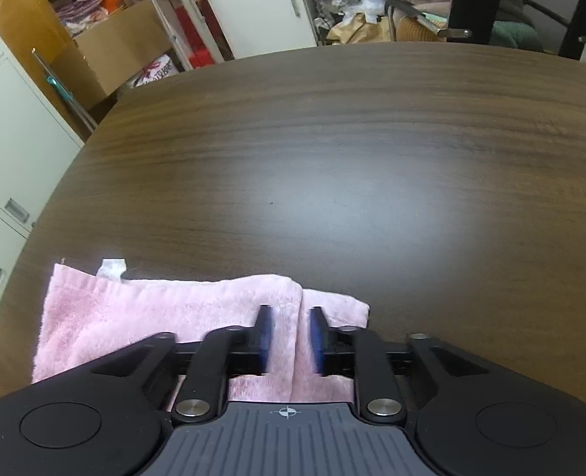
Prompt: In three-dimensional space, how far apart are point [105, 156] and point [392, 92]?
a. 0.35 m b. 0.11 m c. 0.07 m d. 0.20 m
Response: a. 0.35 m

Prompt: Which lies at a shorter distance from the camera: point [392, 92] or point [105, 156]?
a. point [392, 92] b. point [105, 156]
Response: a. point [392, 92]

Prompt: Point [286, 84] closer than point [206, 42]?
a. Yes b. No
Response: a. Yes

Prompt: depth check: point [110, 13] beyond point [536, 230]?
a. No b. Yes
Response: b. Yes

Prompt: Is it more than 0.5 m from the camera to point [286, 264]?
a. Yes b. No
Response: b. No

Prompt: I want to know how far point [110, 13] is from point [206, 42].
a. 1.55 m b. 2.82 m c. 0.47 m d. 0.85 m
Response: d. 0.85 m

